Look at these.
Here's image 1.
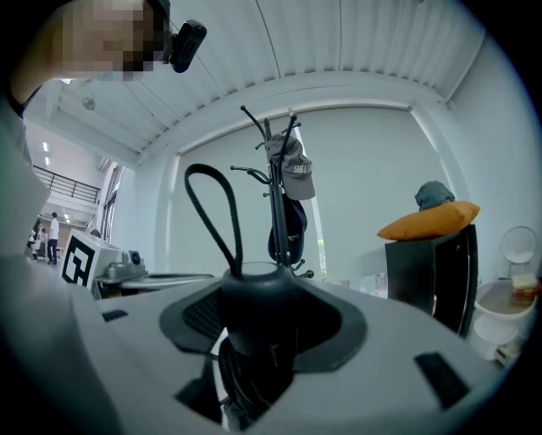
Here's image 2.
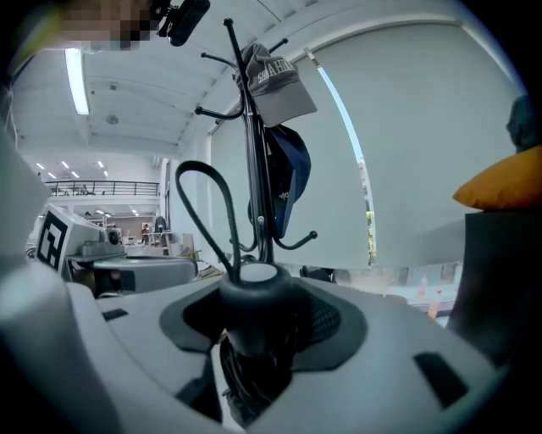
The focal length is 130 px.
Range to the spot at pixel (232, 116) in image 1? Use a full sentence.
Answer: The depth at the spot at pixel (232, 116) in image 1 is 1.275 m.
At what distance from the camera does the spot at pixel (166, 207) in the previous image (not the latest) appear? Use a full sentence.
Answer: Measured from the camera, the spot at pixel (166, 207) in the previous image (not the latest) is 1.416 m away.
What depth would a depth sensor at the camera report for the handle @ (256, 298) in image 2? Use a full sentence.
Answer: Looking through the camera, the handle @ (256, 298) in image 2 is about 0.077 m away.
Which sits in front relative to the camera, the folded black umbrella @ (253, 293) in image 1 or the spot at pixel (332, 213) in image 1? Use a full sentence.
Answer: Depth-wise, of the folded black umbrella @ (253, 293) in image 1 and the spot at pixel (332, 213) in image 1, the nearer is the folded black umbrella @ (253, 293) in image 1.
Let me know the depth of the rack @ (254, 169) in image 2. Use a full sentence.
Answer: The rack @ (254, 169) in image 2 appears at a camera distance of 0.238 m.
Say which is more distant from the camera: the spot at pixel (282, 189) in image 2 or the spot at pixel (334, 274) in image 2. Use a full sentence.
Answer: Of the pair the spot at pixel (282, 189) in image 2 and the spot at pixel (334, 274) in image 2, the one farther out is the spot at pixel (334, 274) in image 2.
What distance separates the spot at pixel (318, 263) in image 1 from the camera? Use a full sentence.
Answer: The estimated depth of the spot at pixel (318, 263) in image 1 from the camera is 0.935 m.
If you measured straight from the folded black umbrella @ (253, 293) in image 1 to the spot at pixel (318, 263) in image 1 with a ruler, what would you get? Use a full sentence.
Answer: The straight-line distance between the folded black umbrella @ (253, 293) in image 1 and the spot at pixel (318, 263) in image 1 is 1.003 m.
